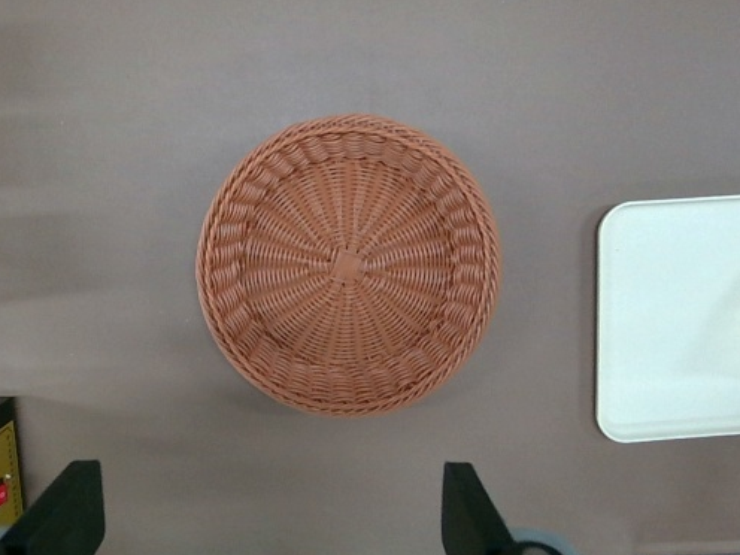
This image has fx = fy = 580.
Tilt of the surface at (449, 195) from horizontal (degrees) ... 57 degrees
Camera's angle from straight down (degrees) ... 9 degrees
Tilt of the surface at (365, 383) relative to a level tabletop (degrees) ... 48 degrees
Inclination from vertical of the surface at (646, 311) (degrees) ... 90 degrees
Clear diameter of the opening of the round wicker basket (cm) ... 28 centimetres
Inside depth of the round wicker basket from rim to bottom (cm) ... 5 centimetres
